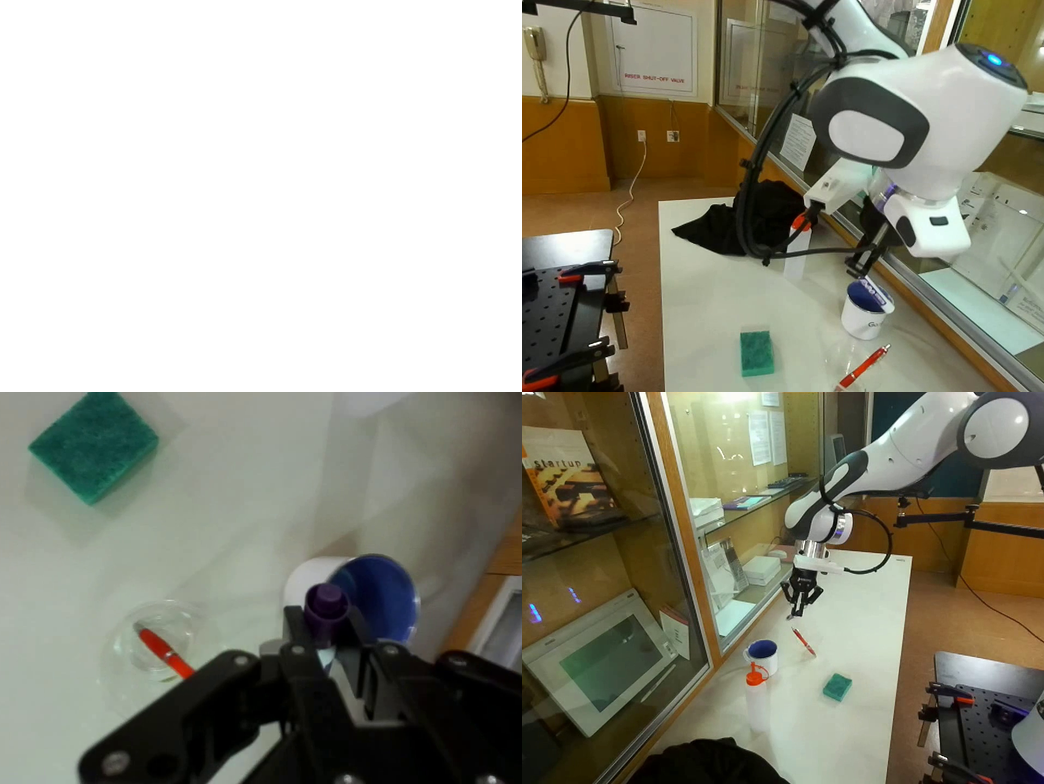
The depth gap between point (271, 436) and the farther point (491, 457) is 92 mm.
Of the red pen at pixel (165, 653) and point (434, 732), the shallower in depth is point (434, 732).
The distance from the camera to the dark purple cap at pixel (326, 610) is 153 mm.
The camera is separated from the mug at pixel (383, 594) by 382 mm.
